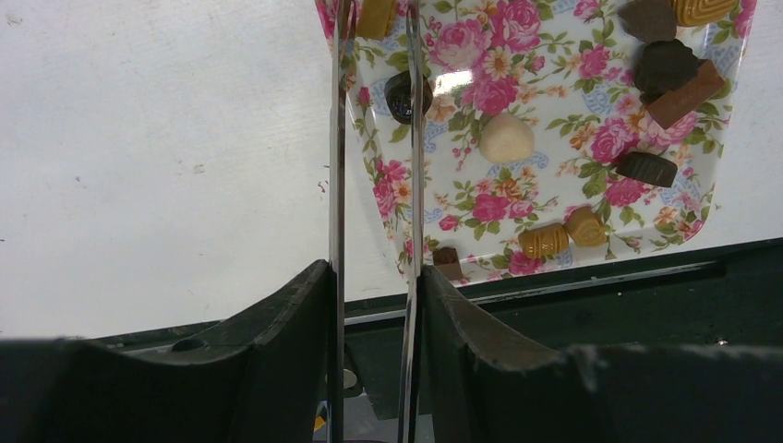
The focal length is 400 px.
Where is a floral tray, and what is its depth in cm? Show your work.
Location: (528, 57)
Edge pixels: (425, 142), (721, 142)
Apparent span = 721 - 425 = 296 px
True span ≈ 17.9 cm
Distance = focal length * true span / apparent span = 400 * 17.9 / 296 = 24.2 cm
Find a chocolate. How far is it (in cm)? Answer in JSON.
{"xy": [678, 101], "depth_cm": 22.2}
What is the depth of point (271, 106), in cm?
24.6
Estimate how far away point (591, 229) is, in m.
0.27
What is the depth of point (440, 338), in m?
0.09
